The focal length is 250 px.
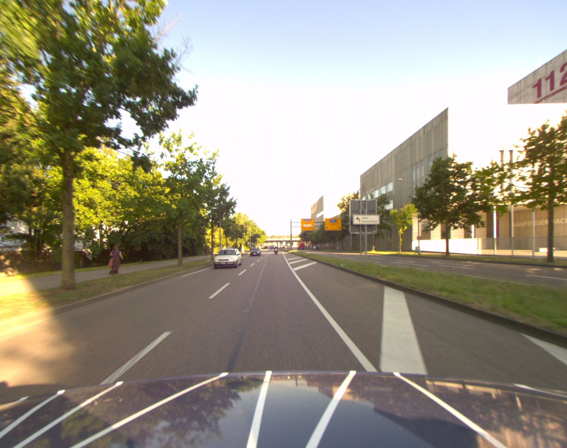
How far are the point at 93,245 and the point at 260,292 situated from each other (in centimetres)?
1862

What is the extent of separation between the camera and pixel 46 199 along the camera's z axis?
58.1ft

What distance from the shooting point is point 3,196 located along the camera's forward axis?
12.8 m

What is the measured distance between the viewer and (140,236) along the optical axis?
23.4 m

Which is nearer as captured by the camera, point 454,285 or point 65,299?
point 65,299

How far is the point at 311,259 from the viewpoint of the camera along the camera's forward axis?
2492 centimetres

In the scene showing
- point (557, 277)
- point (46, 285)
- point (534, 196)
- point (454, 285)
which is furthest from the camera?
point (534, 196)

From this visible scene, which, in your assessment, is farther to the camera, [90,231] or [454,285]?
[90,231]

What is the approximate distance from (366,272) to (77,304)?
11471 mm

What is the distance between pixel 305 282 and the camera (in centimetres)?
1066

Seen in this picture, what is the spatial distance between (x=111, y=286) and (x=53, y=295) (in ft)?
6.34

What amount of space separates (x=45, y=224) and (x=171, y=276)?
44.3 ft

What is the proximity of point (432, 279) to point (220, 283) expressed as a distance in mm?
8679

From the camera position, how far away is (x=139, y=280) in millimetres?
11230

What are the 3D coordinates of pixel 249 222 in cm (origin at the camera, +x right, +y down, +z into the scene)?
(-778, -13, 5501)

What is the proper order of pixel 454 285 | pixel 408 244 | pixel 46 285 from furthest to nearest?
pixel 408 244 → pixel 46 285 → pixel 454 285

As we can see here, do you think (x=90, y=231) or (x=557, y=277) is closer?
(x=557, y=277)

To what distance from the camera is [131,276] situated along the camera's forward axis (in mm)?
12517

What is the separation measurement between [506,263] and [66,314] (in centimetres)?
2652

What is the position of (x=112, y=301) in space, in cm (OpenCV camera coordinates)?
(-540, 242, 730)

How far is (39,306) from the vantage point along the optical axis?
6.13 metres

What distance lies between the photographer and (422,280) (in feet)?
31.6

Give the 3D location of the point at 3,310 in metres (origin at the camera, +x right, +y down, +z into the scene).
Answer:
(-7.32, 2.23, 5.87)
